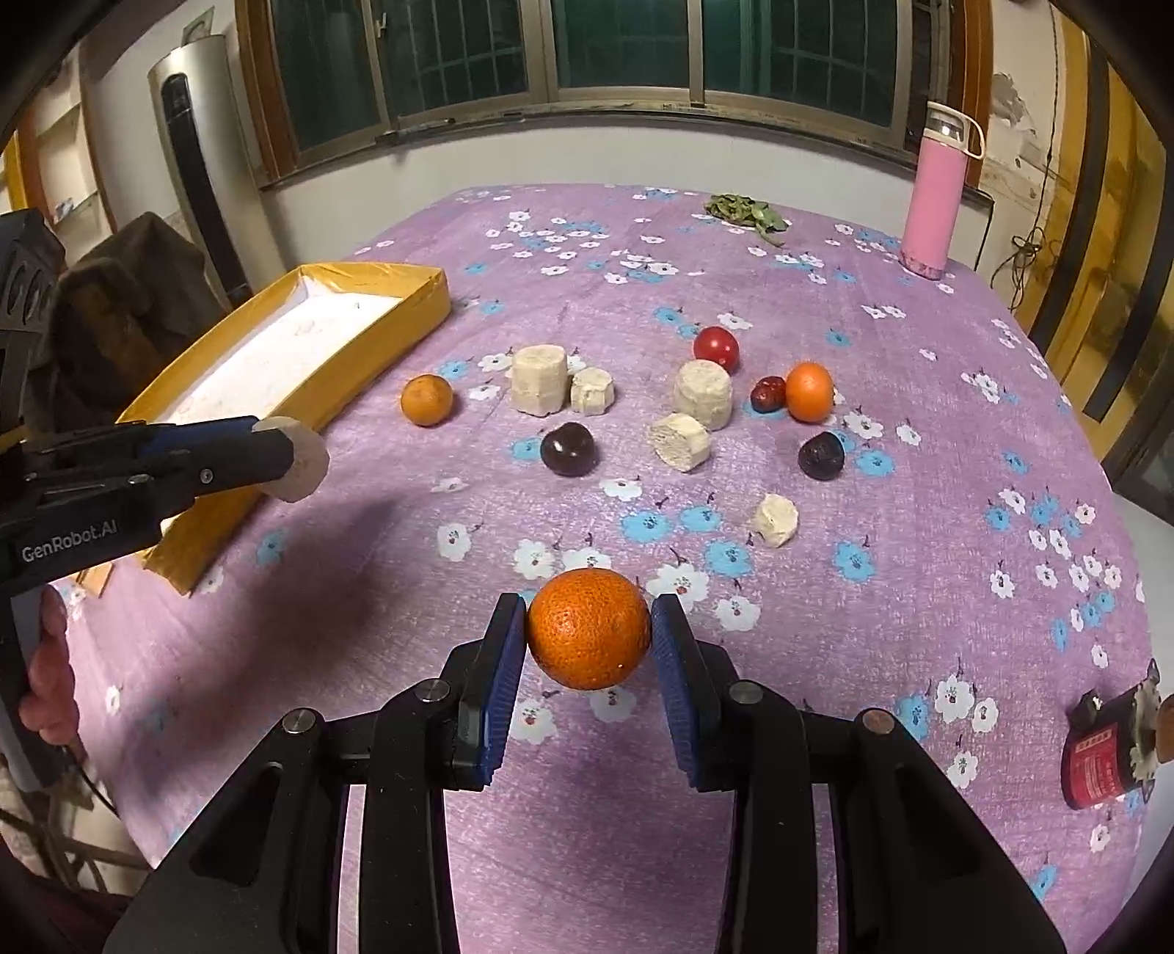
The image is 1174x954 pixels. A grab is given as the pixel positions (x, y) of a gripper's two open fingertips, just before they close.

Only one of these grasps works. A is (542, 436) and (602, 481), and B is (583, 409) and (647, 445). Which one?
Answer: A

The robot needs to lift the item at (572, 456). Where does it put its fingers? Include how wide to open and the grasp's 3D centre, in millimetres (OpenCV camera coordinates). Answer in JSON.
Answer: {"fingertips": [[520, 463], [616, 451]], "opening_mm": 50, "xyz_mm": [-8, -16, 230]}

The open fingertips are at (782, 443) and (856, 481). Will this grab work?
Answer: Yes

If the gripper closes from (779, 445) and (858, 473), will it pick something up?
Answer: Yes

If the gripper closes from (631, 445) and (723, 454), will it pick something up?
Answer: Yes

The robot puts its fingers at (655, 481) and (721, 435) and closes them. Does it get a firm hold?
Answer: Yes

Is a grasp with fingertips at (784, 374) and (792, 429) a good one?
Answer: Yes

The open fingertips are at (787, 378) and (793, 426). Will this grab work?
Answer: Yes

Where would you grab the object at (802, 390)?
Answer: [[732, 382], [847, 420]]

